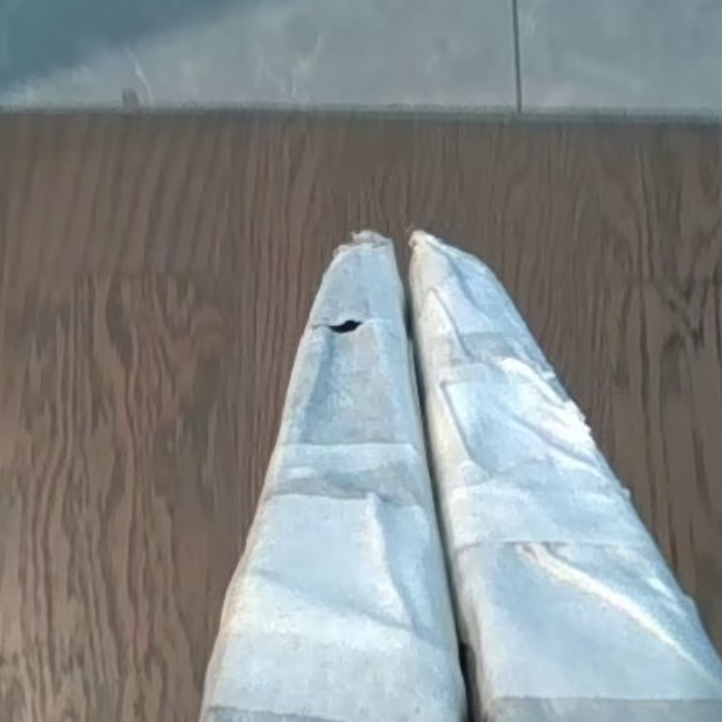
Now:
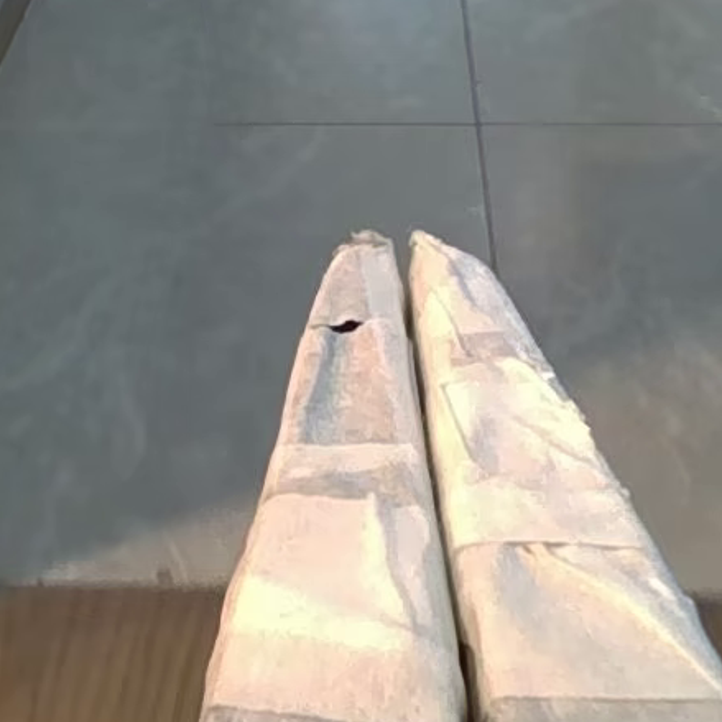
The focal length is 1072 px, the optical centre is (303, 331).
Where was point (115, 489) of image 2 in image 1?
[71, 6]
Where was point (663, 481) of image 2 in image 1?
out of view
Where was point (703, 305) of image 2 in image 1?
out of view
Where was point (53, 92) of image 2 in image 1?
out of view
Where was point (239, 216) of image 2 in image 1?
out of view
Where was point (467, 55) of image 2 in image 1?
out of view
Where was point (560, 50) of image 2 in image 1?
out of view
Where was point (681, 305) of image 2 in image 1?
out of view
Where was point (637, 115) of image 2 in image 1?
out of view
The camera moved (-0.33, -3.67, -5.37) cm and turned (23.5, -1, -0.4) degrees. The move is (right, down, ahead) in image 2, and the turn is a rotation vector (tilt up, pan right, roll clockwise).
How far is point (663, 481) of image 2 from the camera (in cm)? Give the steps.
Match in image 1: out of view, so can't triangulate
Depth by eye: about 90.3 cm
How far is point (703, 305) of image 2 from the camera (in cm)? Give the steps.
Match in image 1: out of view, so can't triangulate
Depth by eye: about 104.7 cm
